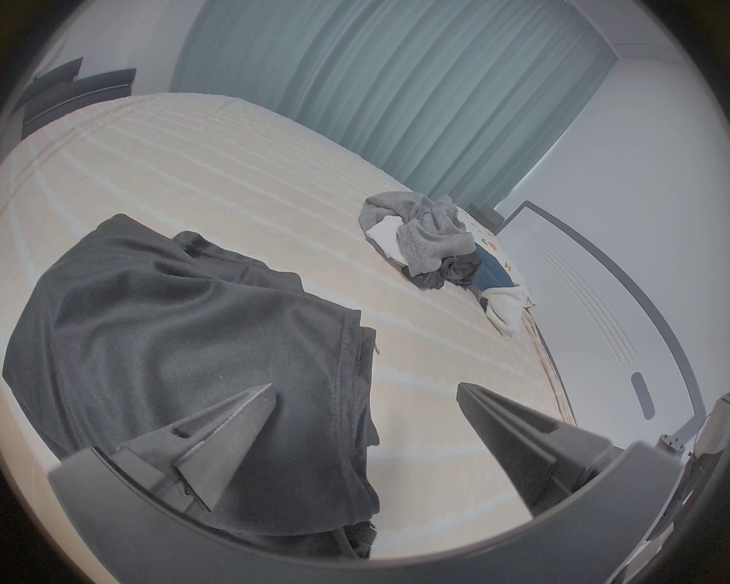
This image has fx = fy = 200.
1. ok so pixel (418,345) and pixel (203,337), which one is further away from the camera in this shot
pixel (418,345)
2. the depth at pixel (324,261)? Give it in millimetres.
258
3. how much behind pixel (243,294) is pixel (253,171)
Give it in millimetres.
176
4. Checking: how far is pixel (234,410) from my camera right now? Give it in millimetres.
66
